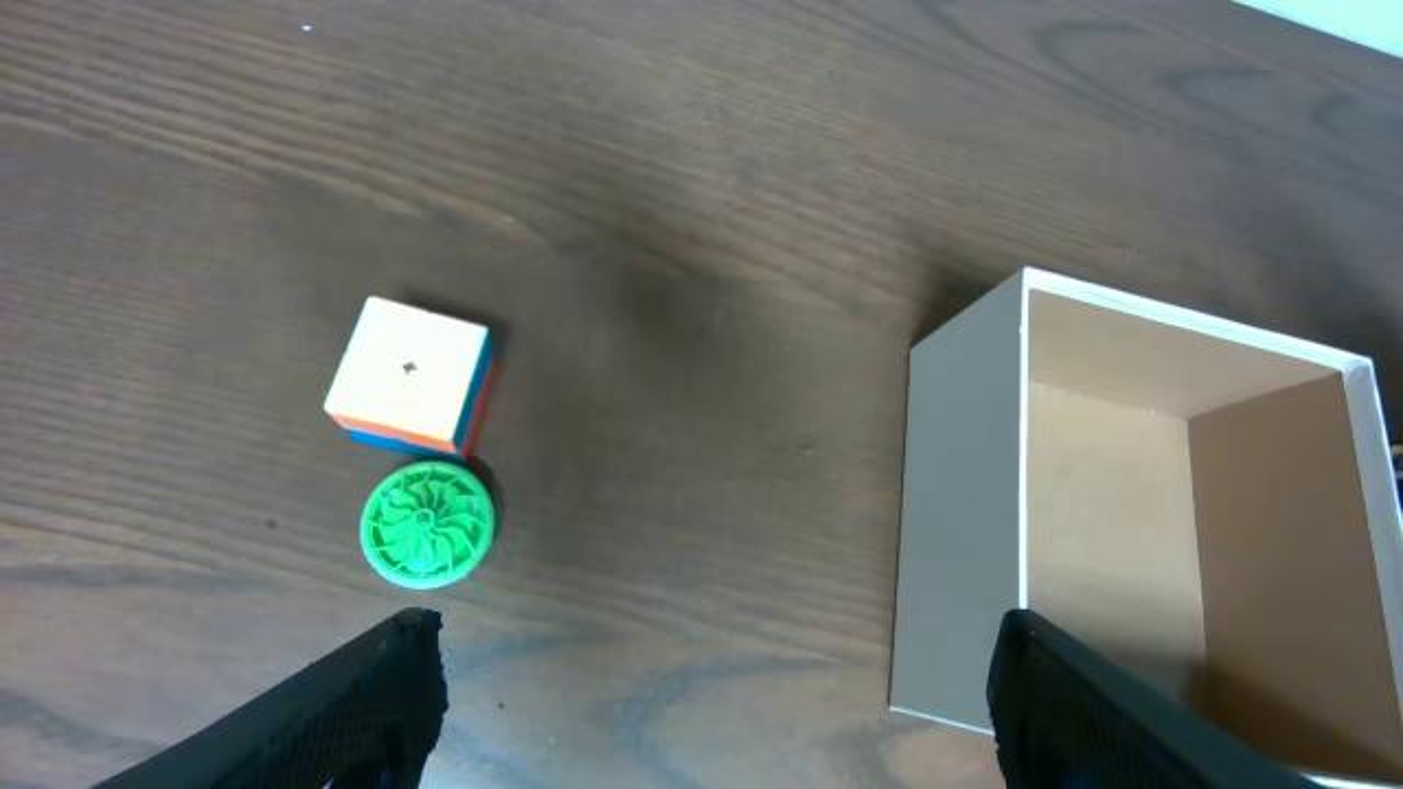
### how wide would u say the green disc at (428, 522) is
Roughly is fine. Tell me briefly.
Edge to edge, the green disc at (428, 522) spans 5 centimeters.

